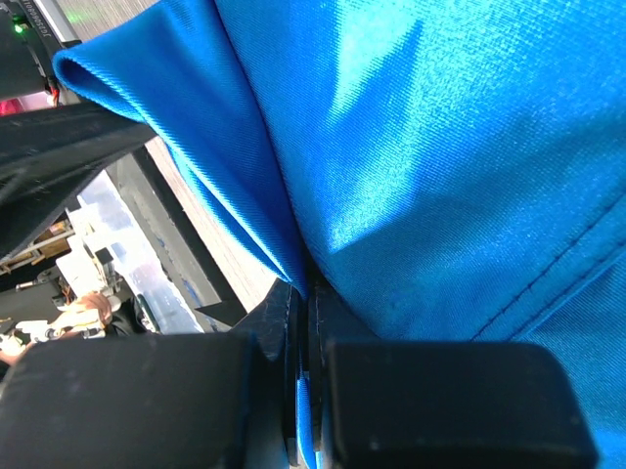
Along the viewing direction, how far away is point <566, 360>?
roughly 3.1 inches
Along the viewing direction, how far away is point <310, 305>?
roughly 4.1 inches
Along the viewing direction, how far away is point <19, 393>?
roughly 1.2 inches
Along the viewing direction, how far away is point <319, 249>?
roughly 4.6 inches
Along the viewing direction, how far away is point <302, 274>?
roughly 4.7 inches
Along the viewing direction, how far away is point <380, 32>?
roughly 2.9 inches
